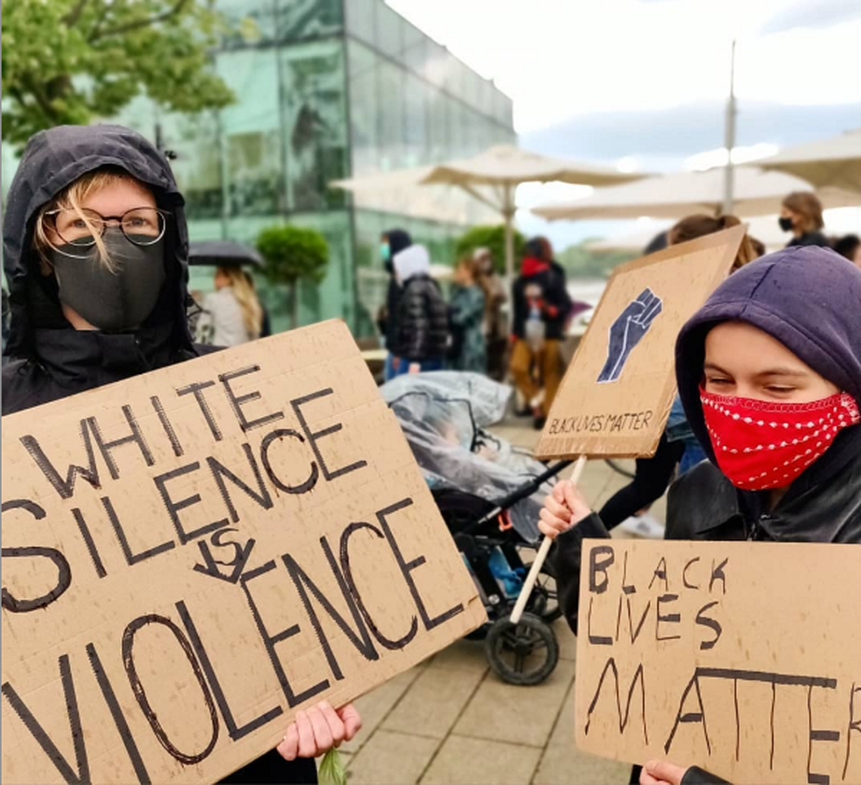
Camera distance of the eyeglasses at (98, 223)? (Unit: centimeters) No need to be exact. 140 cm
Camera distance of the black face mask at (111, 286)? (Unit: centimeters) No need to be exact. 140 cm
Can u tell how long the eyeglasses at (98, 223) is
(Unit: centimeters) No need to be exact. 14 cm
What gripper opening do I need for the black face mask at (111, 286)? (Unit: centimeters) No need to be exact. 12 cm
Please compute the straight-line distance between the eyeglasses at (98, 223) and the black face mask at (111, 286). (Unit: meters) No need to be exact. 0.07 m
